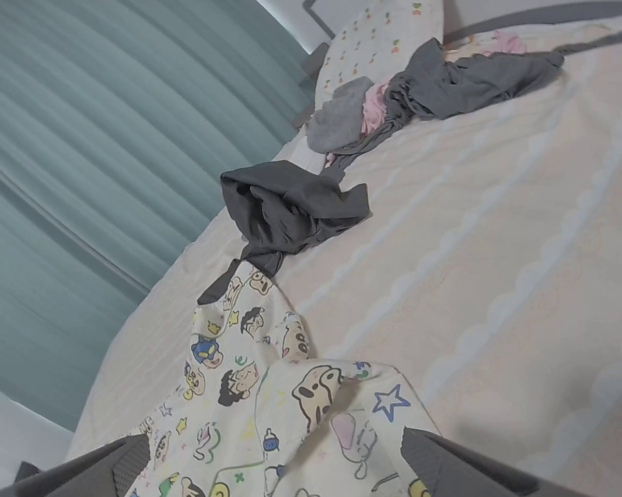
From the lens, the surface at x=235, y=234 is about 70.0 centimetres away.
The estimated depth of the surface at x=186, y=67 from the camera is 123.0 centimetres.
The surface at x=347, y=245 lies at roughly 31.8 centimetres from the camera.
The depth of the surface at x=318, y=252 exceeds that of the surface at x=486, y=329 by 20.2 centimetres.
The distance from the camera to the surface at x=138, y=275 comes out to 140.5 centimetres.
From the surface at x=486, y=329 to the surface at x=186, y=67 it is 166.9 centimetres.
